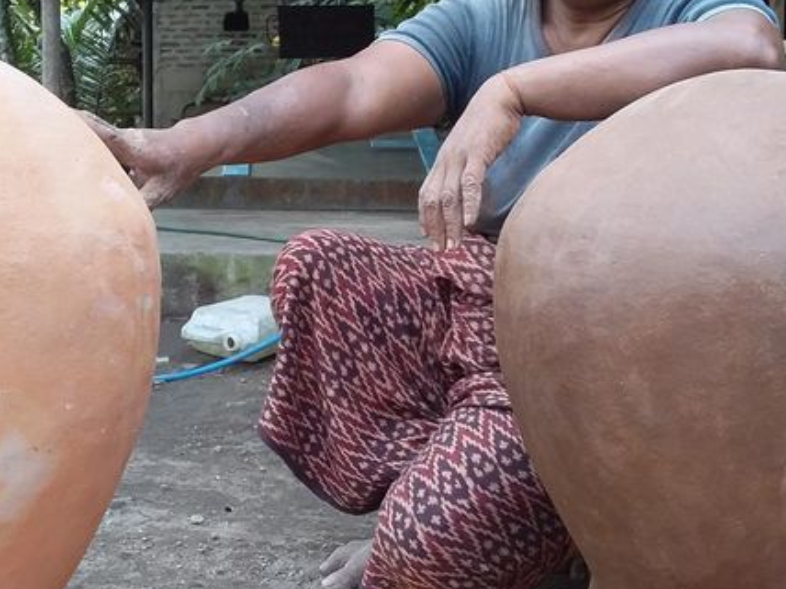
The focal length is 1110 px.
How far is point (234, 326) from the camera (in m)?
3.793
